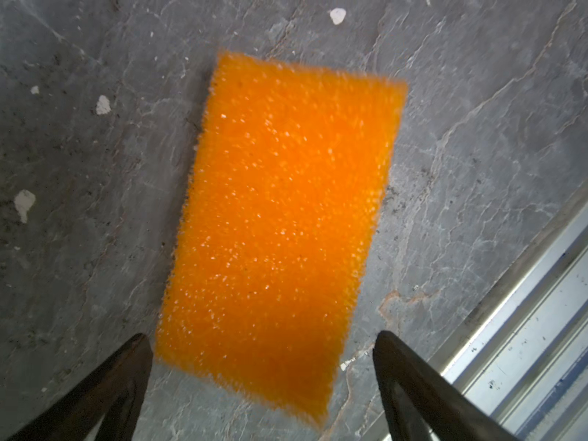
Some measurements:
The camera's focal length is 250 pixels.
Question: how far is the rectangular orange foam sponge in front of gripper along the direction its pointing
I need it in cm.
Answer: Approximately 3.3 centimetres

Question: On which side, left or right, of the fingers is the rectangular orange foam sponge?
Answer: Right

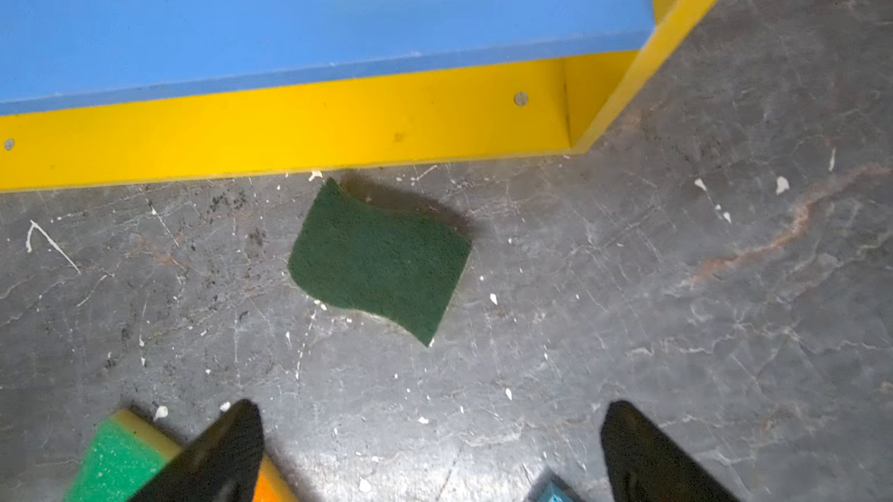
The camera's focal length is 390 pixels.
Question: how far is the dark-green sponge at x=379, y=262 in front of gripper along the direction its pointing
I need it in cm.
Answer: Approximately 14.4 centimetres

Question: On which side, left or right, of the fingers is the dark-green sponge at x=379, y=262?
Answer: Left

